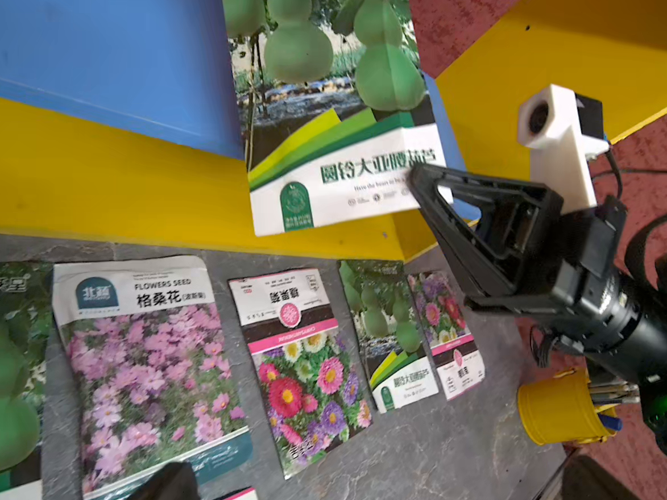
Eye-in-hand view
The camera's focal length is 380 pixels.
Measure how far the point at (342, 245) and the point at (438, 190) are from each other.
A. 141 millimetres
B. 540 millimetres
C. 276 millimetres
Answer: C. 276 millimetres
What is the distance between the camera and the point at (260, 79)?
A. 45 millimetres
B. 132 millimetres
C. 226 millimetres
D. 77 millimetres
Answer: C. 226 millimetres
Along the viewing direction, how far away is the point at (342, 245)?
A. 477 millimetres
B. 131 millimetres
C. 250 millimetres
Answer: A. 477 millimetres
